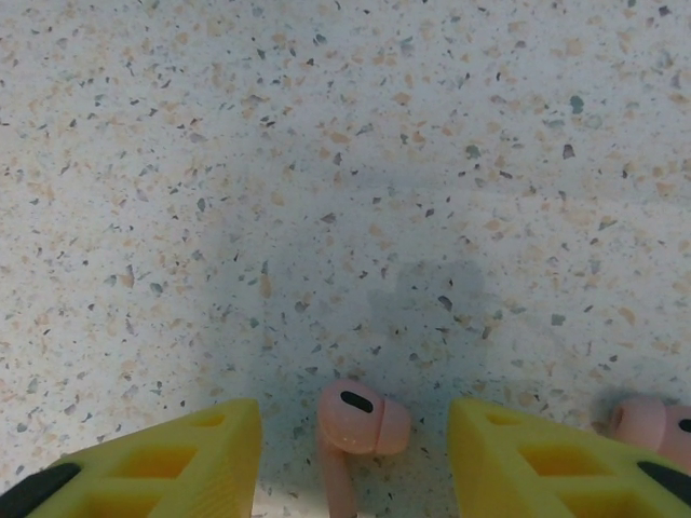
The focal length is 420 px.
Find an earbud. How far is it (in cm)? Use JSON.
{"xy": [361, 423], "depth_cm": 9.0}
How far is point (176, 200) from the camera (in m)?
0.117
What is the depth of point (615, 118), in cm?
10.0
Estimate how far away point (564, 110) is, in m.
0.102
